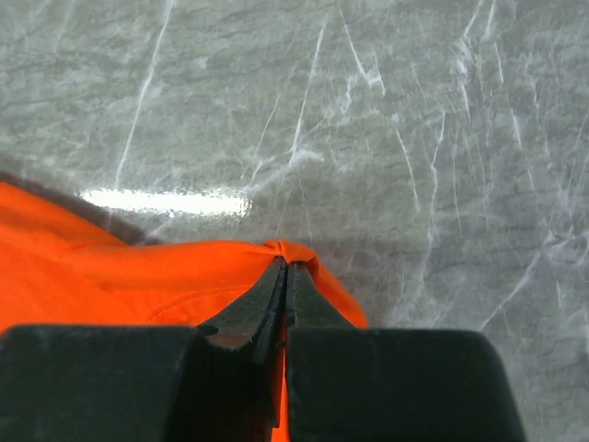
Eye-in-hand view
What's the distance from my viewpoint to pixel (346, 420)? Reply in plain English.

From the viewpoint of this photo, pixel (346, 420) is 29 mm away.

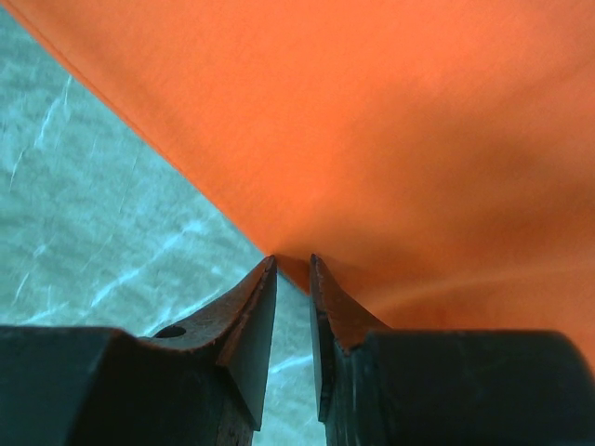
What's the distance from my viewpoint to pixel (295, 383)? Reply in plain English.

From the viewpoint of this photo, pixel (295, 383) is 179 mm away.

